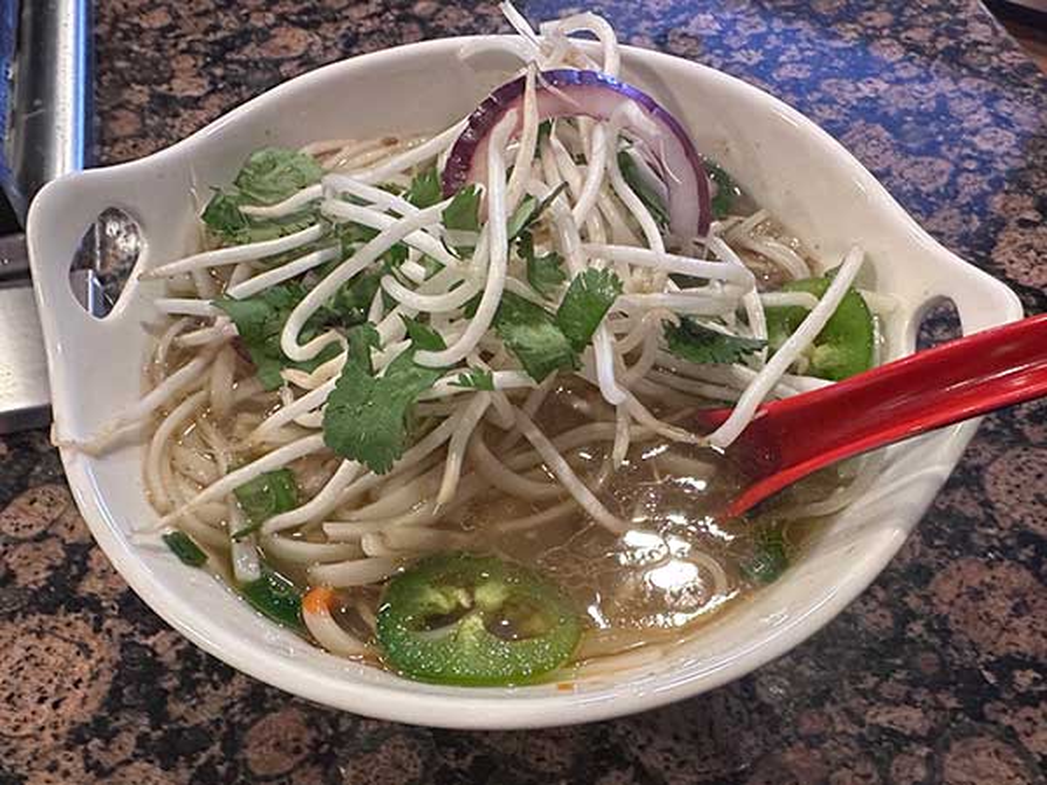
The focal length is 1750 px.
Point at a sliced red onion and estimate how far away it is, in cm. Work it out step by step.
Position in the image: (601, 109)
Opposite edges: (475, 112), (702, 168)
Size in pixels = sqrt((702 - 475)^2 + (168 - 112)^2) = 234 px
Physical size: about 5.4 cm
Distance from the camera = focal length * physical size / size in pixels = 1750 * 5.4 / 234 = 40.4 cm
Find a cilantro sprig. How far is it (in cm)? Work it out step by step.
Position in the image: (377, 403)
Opposite edges: (344, 456), (428, 327)
Size in pixels = sqrt((428 - 344)^2 + (456 - 327)^2) = 154 px
Physical size: about 3.3 cm
Distance from the camera = focal length * physical size / size in pixels = 1750 * 3.3 / 154 = 37.5 cm
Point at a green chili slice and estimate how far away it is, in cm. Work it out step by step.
Position in the image: (475, 621)
Opposite edges: (379, 616), (580, 628)
Size in pixels = sqrt((580 - 379)^2 + (628 - 616)^2) = 201 px
Physical size: about 4.3 cm
Distance from the camera = focal length * physical size / size in pixels = 1750 * 4.3 / 201 = 37.4 cm
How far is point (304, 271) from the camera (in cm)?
41.2
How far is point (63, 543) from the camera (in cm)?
42.4
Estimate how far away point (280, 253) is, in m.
0.420
